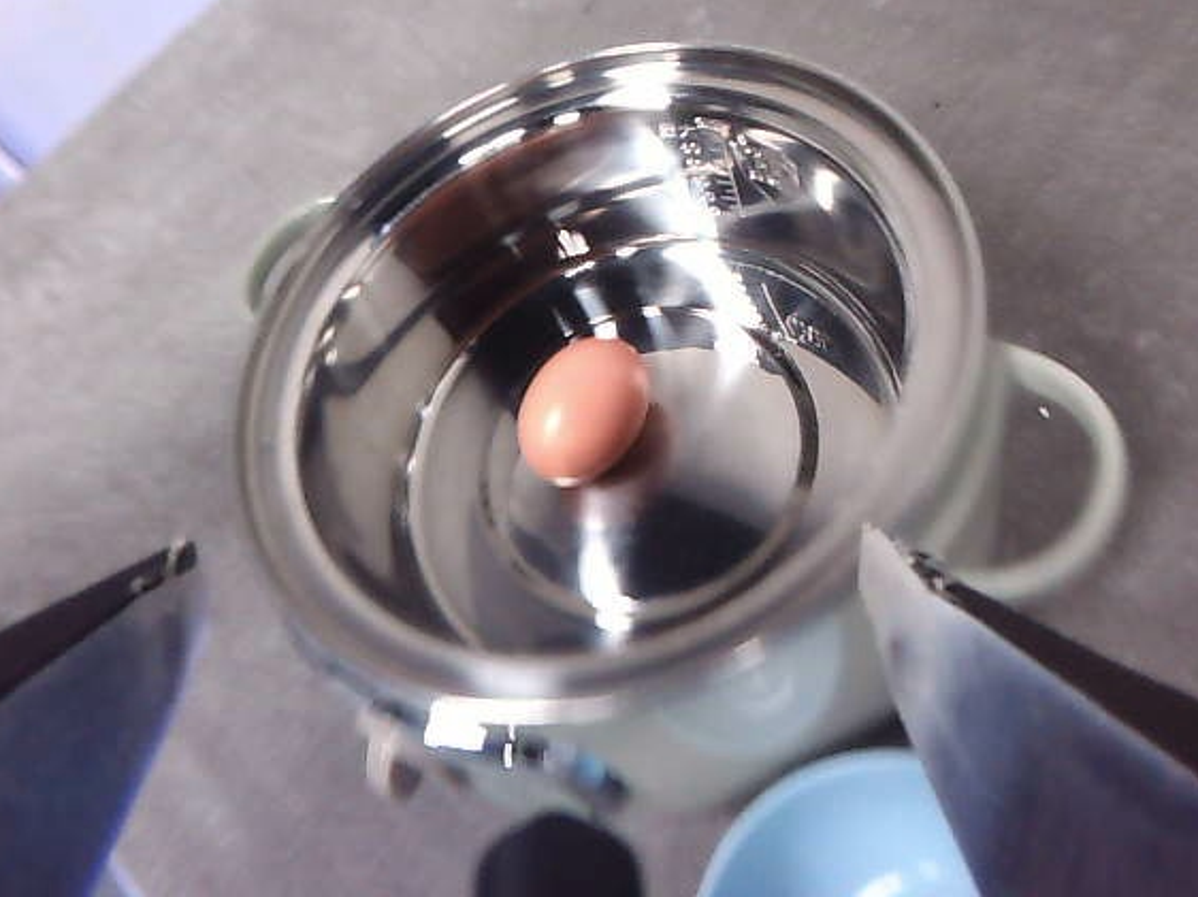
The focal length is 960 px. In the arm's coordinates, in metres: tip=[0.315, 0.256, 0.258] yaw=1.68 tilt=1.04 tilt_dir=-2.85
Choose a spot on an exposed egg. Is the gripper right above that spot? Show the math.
Exposed egg: at (585, 410)
Spot straight below the gripper: (736, 849)
Gap right in the picture ≈ -0.031 m
Gap up in the picture ≈ 0.133 m
Picture right, in the arm's axes = (cos(yaw), sin(yaw)) = (cos(1.68), sin(1.68)) = (-0.109, 0.994)
Picture up, in the arm's axes = (-sin(yaw), cos(yaw)) = (-0.994, -0.109)
Move = gap right × picture right + gap up × picture up = -0.031 × (-0.109, 0.994) + 0.133 × (-0.994, -0.109) = (-0.129, -0.045) m
Goal = tip + move = (0.315, 0.256) + (-0.129, -0.045) = (0.186, 0.211) m
Length of the move = √((-0.129)² + (-0.045)²) = 0.137 m
Lined up (within 0.02 m)? 0.137 ≥ 0.02, so no
